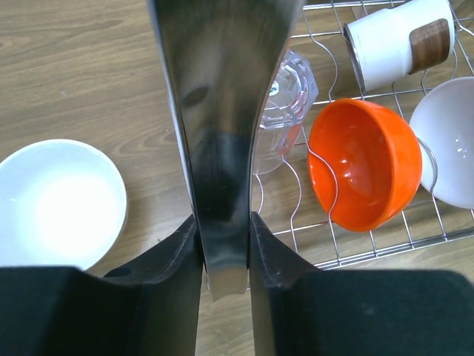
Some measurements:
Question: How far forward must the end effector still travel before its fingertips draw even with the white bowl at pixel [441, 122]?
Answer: Something like 12.7 centimetres.

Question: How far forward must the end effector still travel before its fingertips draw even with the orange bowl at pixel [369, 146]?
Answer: Something like 10.7 centimetres.

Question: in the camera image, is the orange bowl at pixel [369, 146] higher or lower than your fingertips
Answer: In the camera image, the orange bowl at pixel [369, 146] appears higher than the fingertips.

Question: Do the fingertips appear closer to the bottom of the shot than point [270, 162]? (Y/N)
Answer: Y.

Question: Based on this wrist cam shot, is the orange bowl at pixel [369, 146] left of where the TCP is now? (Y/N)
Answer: N

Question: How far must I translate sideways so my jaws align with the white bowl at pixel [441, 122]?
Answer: My estimate is 19.1 centimetres right.

